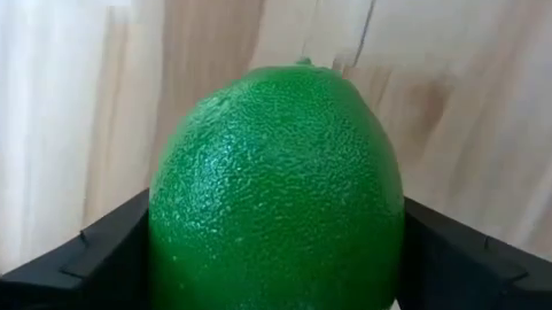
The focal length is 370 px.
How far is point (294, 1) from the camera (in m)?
0.136
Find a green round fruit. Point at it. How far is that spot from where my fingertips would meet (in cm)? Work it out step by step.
Where the fingertips would meet: pixel (277, 207), depth ≈ 11.0 cm
Green round fruit: pixel (278, 201), depth ≈ 7.1 cm
Forward = object depth − fingertip depth = 7.1 − 11.0 = -3.9 cm
Right of the fingertips ≈ -0.3 cm
Down from the fingertips ≈ -0.8 cm
Total distance = √(forward² + right² + down²) = √((-3.9)² + (-0.3)² + (-0.8)²) = 4.0 cm
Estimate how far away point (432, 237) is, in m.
0.076
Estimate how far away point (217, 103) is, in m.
0.082
